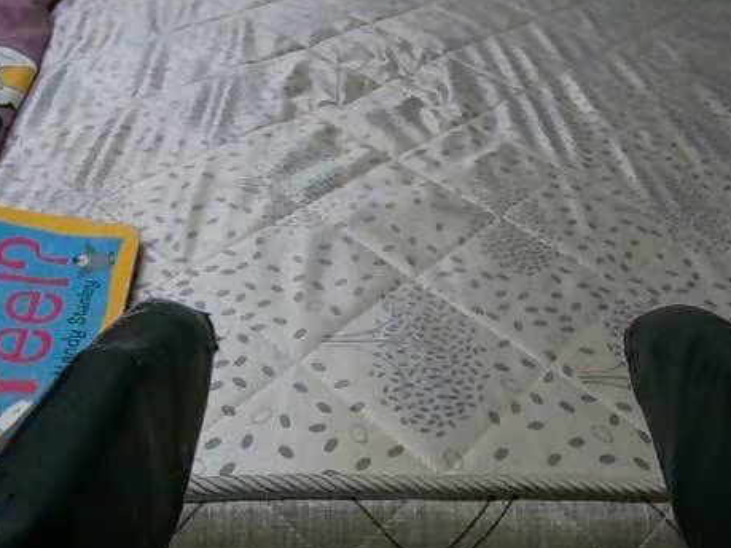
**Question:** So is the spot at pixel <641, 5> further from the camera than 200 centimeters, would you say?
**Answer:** no

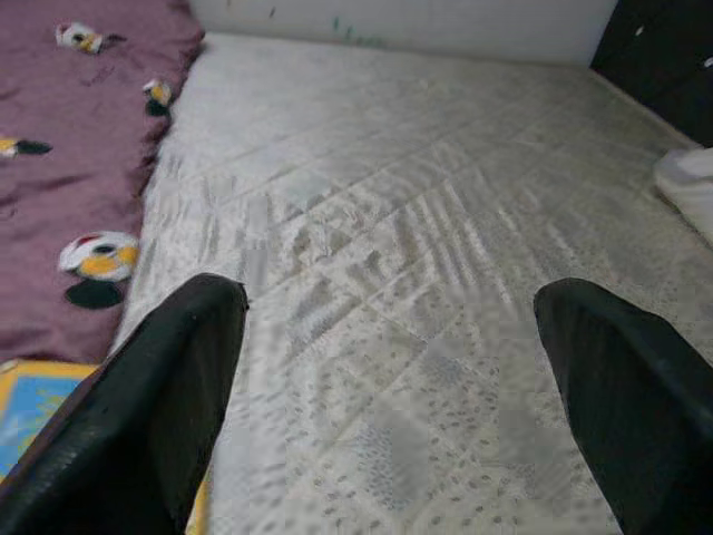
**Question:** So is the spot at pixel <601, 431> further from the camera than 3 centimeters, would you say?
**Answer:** yes

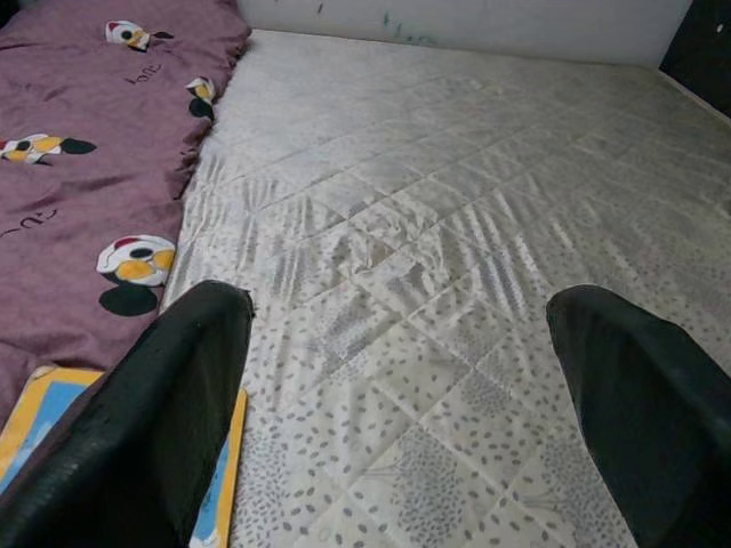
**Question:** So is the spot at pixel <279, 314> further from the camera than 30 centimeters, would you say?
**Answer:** yes

